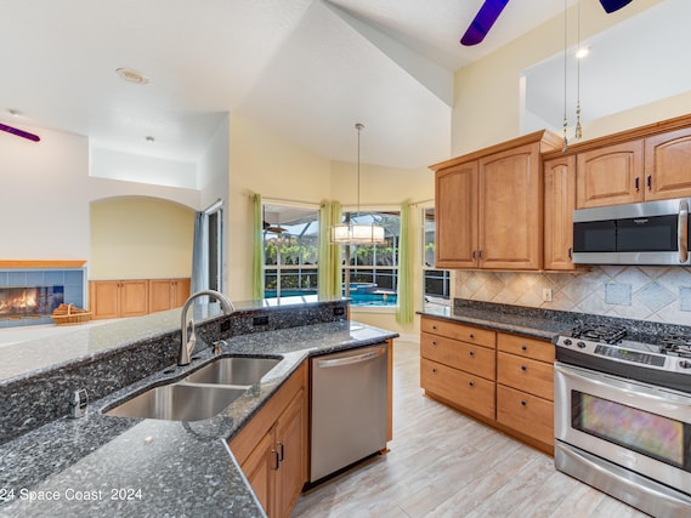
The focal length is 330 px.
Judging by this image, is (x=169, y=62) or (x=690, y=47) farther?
(x=169, y=62)

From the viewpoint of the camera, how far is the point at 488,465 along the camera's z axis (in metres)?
2.19

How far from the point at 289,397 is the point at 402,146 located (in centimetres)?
386

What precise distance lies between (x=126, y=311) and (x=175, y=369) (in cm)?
599

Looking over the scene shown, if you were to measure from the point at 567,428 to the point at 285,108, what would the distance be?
4.21 metres

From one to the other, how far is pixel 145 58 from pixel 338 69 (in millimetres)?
1959

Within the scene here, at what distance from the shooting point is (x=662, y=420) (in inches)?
66.4

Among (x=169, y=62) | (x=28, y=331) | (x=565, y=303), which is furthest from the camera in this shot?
(x=28, y=331)

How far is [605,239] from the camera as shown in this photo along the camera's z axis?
7.04 ft

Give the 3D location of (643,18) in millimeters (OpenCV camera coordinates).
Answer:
(2124, -1714, 2238)

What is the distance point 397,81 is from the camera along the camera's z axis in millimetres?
3171

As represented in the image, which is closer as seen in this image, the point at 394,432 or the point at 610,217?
the point at 610,217

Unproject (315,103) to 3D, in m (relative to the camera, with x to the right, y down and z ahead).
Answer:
(-0.34, -1.82, 3.84)

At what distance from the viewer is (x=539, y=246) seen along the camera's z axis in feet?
8.16

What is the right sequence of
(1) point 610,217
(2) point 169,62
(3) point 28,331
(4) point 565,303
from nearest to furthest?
(1) point 610,217 < (4) point 565,303 < (2) point 169,62 < (3) point 28,331

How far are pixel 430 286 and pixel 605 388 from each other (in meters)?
3.45

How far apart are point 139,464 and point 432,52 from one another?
3.67 metres

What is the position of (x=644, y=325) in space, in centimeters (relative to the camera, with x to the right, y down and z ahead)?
(209, 47, 219)

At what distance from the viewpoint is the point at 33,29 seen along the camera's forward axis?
3.01 meters

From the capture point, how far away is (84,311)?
578 cm

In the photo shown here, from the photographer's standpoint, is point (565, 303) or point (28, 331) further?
point (28, 331)

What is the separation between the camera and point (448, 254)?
3168 mm

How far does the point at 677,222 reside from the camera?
6.03ft
